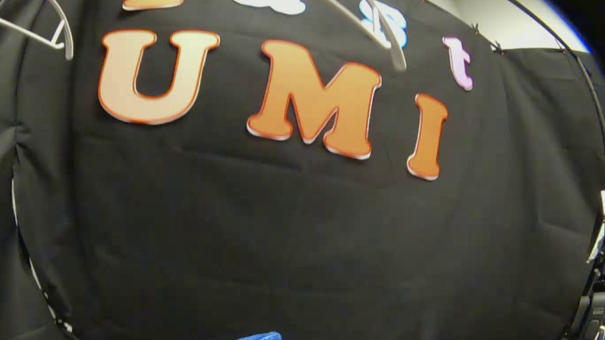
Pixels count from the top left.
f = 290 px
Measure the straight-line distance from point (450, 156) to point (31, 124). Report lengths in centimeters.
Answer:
121 centimeters
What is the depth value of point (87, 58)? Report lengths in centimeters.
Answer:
57 centimeters
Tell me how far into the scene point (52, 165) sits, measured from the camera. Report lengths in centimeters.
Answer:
54 centimeters
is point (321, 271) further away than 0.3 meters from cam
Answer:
yes
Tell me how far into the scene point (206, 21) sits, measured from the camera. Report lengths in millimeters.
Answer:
649 millimeters
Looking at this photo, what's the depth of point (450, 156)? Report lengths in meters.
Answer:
0.81 meters
